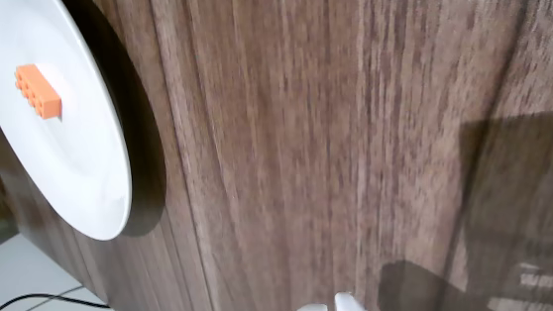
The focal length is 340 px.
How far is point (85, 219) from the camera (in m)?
0.24
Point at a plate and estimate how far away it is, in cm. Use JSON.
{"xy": [88, 169], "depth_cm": 23.2}
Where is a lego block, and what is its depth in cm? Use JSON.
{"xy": [39, 91], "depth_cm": 21.3}
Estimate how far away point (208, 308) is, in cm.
23.2
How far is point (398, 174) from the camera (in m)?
0.11
